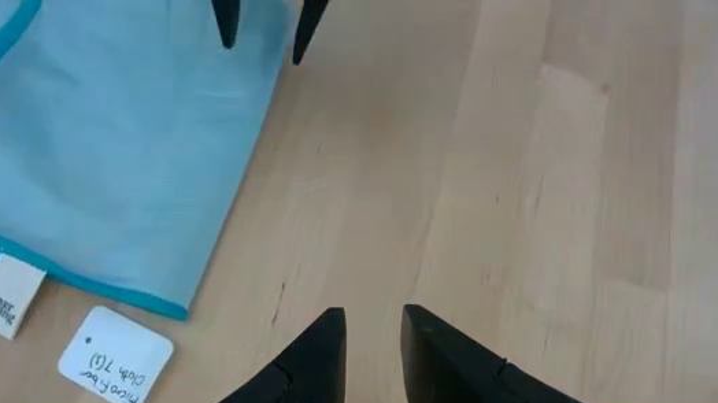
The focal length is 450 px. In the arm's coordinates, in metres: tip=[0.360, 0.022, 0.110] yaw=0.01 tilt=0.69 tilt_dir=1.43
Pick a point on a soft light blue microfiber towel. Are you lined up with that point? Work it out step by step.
Soft light blue microfiber towel: pixel (77, 108)
Spot straight below the gripper: (324, 367)
Gap right in the picture ≈ -0.137 m
Gap up in the picture ≈ 0.136 m
Picture right, in the arm's axes = (cos(yaw), sin(yaw)) = (cos(0.01), sin(0.01)) = (1.000, 0.010)
Picture up, in the arm's axes = (-sin(yaw), cos(yaw)) = (-0.010, 1.000)
Move = gap right · picture right + gap up · picture up = -0.137 · (1.000, 0.010) + 0.136 · (-0.010, 1.000) = (-0.138, 0.135) m
Target = tip + move = (0.360, 0.022) + (-0.138, 0.135) = (0.222, 0.157) m
Distance to move = √((-0.138)² + 0.135²) = 0.193 m
Lined up (within 0.02 m)? 0.193 ≥ 0.02, so no
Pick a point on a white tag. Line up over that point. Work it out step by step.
White tag: pixel (117, 354)
Spot straight below the gripper: (324, 367)
Gap right in the picture ≈ -0.098 m
Gap up in the picture ≈ 0.006 m
Picture right, in the arm's axes = (cos(yaw), sin(yaw)) = (cos(0.01), sin(0.01)) = (1.000, 0.010)
Picture up, in the arm's axes = (-sin(yaw), cos(yaw)) = (-0.010, 1.000)
Move = gap right · picture right + gap up · picture up = -0.098 · (1.000, 0.010) + 0.006 · (-0.010, 1.000) = (-0.098, 0.005) m
Target = tip + move = (0.360, 0.022) + (-0.098, 0.005) = (0.262, 0.027) m
Distance to move = √((-0.098)² + 0.005²) = 0.098 m
Already lined up (within 0.02 m)? 0.098 ≥ 0.02, so no
